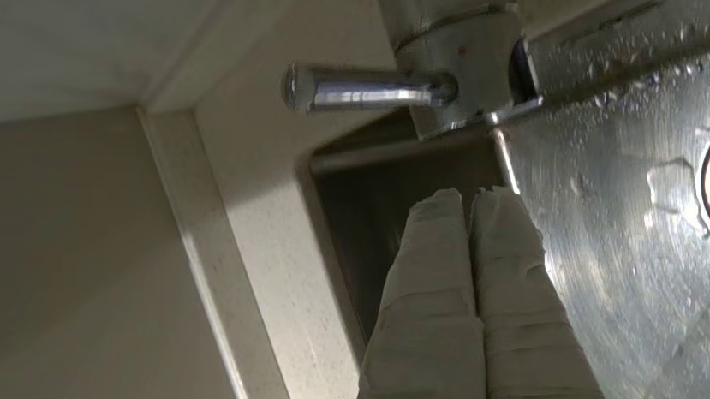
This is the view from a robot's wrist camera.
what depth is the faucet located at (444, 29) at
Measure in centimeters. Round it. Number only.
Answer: 18
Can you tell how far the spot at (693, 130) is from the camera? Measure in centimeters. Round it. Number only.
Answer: 37
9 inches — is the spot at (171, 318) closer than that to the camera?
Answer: nope
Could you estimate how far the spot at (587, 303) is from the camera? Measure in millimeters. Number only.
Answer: 476
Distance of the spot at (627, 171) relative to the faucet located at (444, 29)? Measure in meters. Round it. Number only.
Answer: 0.31
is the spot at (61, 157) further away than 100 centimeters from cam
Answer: nope
